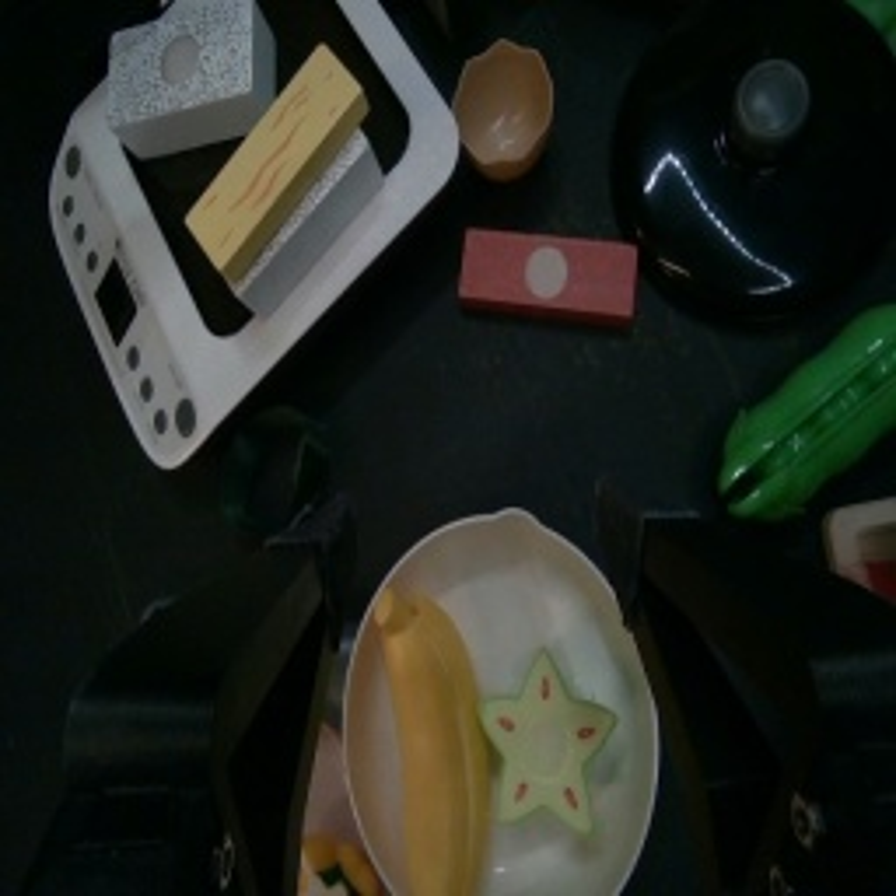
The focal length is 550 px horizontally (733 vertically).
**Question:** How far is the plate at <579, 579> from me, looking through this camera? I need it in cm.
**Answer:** 21 cm

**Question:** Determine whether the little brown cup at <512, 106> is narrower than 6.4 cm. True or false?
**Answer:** true

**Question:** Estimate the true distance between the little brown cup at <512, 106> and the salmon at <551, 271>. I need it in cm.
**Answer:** 6 cm

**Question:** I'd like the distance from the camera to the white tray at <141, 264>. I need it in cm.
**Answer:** 25 cm

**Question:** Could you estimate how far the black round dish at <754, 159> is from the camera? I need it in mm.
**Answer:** 213 mm

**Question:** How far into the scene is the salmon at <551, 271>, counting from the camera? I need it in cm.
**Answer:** 24 cm

